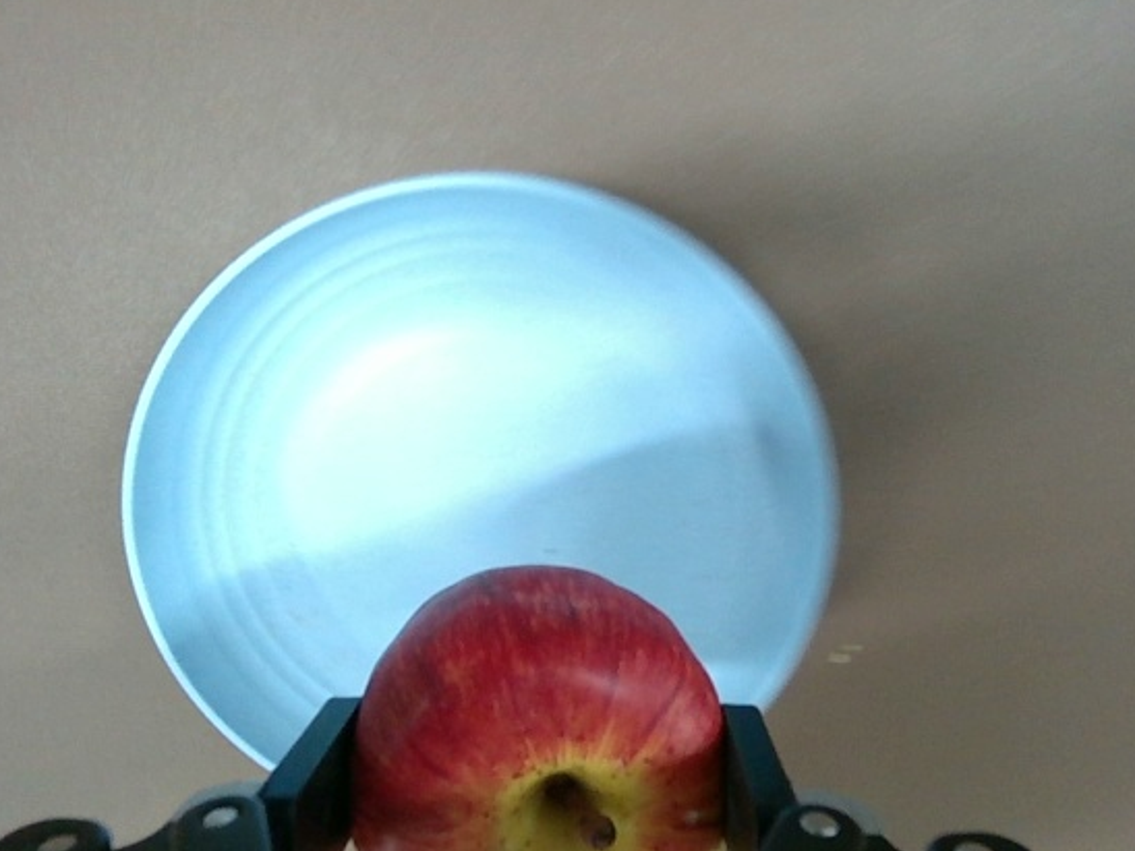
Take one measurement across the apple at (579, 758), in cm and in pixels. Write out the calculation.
True size ≈ 6.3 cm
Endpoints: (355, 758), (721, 758)
Size in pixels = 721 - 355 = 366 px
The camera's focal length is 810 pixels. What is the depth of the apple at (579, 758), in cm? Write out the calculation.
Depth = focal length * true size / size in pixels = 810 * 6.3 / 366 = 13.9 cm
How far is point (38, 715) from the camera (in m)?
0.265
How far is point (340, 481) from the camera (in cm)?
24.3
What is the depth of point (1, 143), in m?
0.217
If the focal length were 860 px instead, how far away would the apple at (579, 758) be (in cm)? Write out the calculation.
Depth = focal length * true size / size in pixels = 860 * 6.3 / 366 = 14.8 cm
